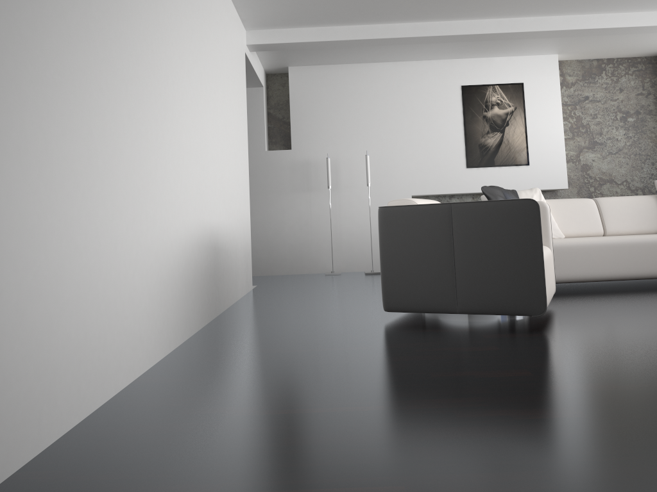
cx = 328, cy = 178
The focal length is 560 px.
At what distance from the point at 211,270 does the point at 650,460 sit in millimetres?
2734

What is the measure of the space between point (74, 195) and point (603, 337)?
2.30 metres

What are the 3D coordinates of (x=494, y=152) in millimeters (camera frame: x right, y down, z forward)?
(1976, -304, 6729)

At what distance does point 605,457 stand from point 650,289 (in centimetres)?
323

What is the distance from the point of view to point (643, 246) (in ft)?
13.9

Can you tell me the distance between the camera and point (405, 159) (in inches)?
265

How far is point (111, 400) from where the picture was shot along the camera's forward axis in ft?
6.34

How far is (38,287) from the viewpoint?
1.51 m

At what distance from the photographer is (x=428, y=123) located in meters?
6.78

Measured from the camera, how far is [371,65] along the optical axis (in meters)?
6.84

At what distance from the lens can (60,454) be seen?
4.82 ft

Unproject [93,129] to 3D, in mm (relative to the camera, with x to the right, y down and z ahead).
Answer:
(-793, -167, 1911)

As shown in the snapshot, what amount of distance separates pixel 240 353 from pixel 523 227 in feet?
5.16

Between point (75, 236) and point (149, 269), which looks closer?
point (75, 236)

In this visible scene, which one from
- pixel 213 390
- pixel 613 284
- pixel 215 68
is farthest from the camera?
pixel 613 284

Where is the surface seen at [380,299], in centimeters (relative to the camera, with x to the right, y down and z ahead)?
(39, 90, 417)

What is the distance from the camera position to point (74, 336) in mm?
1704

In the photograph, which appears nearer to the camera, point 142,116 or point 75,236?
point 75,236

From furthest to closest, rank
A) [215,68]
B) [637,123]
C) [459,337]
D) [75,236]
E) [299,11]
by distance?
1. [637,123]
2. [299,11]
3. [215,68]
4. [459,337]
5. [75,236]

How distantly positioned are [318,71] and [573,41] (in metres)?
2.93

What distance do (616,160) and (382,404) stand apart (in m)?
6.30

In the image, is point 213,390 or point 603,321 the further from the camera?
point 603,321

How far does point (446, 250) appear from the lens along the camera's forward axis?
313 centimetres
